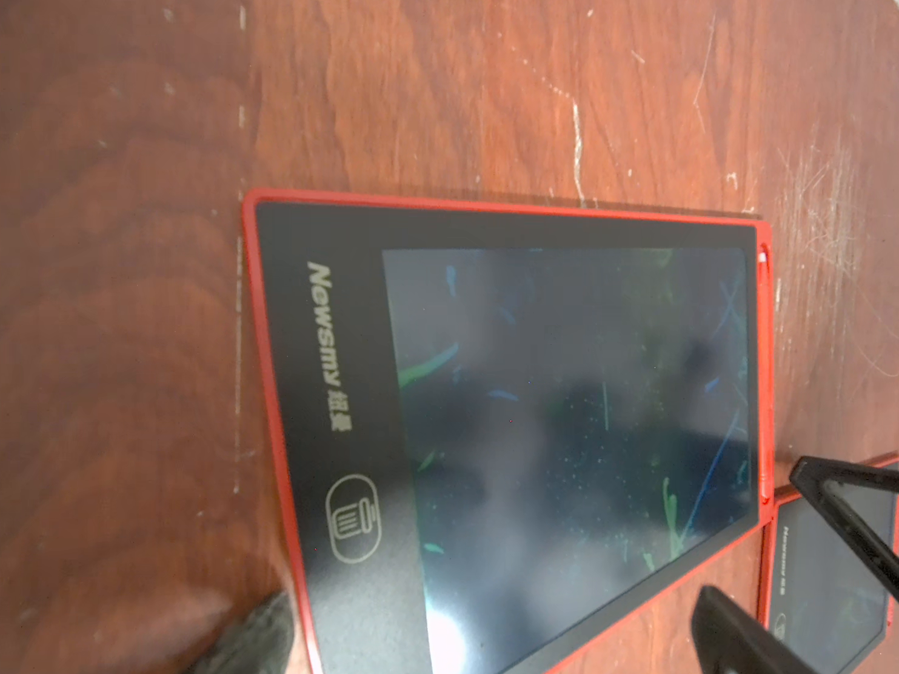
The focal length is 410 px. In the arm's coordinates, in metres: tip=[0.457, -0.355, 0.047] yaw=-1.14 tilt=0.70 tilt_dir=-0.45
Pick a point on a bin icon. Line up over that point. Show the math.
Bin icon: at (353, 517)
Spot straight below the gripper: (453, 557)
Error right in the picture ≈ -0.026 m
Error up in the picture ≈ 0.017 m
Picture right, in the arm's axes = (cos(yaw), sin(yaw)) = (cos(-1.14), sin(-1.14)) = (0.418, -0.909)
Picture up, in the arm's axes = (-sin(yaw), cos(yaw)) = (0.909, 0.418)
Move = error right × picture right + error up × picture up = -0.026 × (0.418, -0.909) + 0.017 × (0.909, 0.418) = (0.005, 0.031) m
Goal = tip + move = (0.457, -0.355) + (0.005, 0.031) = (0.462, -0.324) m
Distance to move = √(0.005² + 0.031²) = 0.031 m
Lined up to begin with (within 0.02 m)? 0.031 ≥ 0.02, so no
